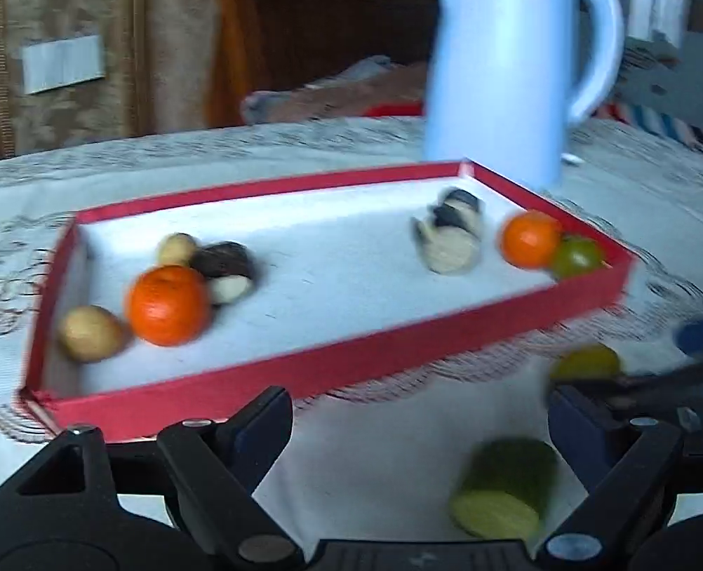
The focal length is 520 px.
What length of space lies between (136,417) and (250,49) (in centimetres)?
118.6

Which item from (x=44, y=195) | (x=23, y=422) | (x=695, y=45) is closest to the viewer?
(x=23, y=422)

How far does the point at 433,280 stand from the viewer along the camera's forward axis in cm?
31.7

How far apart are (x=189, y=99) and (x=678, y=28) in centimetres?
319.8

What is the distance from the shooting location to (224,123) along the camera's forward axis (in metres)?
1.255

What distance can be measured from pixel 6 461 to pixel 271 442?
14.8 centimetres

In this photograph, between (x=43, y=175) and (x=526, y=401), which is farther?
(x=43, y=175)

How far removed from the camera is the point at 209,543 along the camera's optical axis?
2.67 inches

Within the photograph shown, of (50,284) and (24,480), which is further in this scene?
(50,284)

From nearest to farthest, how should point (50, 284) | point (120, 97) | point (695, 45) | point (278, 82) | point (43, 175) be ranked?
point (50, 284) → point (43, 175) → point (120, 97) → point (278, 82) → point (695, 45)

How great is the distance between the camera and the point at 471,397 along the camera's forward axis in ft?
0.755

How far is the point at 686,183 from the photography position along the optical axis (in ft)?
1.747

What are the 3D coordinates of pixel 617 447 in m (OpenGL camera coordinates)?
(0.053, -0.034, -0.094)

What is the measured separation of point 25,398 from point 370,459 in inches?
5.46

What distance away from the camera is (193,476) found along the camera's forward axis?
80 millimetres

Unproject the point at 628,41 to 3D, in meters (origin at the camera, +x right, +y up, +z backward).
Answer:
(1.853, 1.683, -2.946)

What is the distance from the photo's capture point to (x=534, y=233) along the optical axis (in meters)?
0.316

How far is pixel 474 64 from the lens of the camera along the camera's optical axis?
0.446m

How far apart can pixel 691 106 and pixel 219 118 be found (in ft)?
10.268

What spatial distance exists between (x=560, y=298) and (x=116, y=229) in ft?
0.936

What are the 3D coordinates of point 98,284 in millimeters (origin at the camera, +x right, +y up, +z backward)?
(-161, 0, -306)

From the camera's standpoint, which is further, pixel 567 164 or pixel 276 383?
pixel 567 164

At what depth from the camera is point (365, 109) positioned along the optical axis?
1218mm
